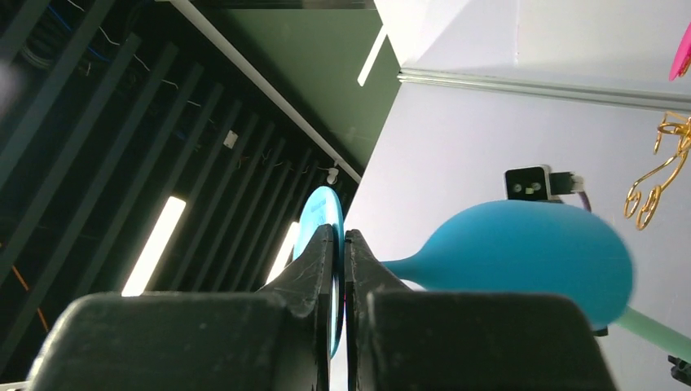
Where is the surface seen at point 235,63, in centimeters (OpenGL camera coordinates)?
(-55.1, 65.0, -171.7)

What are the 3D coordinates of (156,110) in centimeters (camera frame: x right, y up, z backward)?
(-93.1, 42.1, -170.8)

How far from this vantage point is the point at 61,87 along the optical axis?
4.391ft

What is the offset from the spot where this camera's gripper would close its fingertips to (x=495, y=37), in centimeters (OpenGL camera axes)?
(35.4, 39.5, -67.9)

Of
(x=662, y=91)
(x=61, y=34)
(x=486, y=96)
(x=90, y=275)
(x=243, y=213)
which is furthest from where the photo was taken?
(x=243, y=213)

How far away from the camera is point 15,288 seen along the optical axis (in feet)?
4.819

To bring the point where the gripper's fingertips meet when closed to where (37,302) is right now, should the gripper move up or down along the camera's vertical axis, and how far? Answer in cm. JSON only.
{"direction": "down", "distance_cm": 43.2}

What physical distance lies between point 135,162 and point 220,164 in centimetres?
42.5

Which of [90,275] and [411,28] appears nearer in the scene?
[411,28]

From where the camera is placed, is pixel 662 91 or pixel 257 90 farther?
pixel 257 90

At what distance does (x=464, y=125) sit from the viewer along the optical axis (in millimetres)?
982

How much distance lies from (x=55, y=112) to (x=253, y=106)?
2.895 ft

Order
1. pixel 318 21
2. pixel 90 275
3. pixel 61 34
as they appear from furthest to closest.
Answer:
pixel 318 21, pixel 90 275, pixel 61 34

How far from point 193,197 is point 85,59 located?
0.774 m

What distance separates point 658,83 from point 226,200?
1916 millimetres

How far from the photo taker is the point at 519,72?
0.905m

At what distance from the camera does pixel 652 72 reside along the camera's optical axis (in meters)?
0.750

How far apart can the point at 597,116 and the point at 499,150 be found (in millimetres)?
235

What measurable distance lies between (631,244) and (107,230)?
1915mm

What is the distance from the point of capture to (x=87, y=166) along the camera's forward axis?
154.6cm

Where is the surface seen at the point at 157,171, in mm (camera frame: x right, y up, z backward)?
(-968, 128, -1785)

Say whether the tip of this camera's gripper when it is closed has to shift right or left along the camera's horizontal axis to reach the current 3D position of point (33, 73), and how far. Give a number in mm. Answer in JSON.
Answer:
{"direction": "left", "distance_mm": 1192}

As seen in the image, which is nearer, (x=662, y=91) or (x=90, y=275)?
(x=662, y=91)

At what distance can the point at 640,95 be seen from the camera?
809 mm

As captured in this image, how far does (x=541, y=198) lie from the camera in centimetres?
34.7

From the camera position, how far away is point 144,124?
1.670 metres

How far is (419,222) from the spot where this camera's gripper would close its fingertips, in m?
0.825
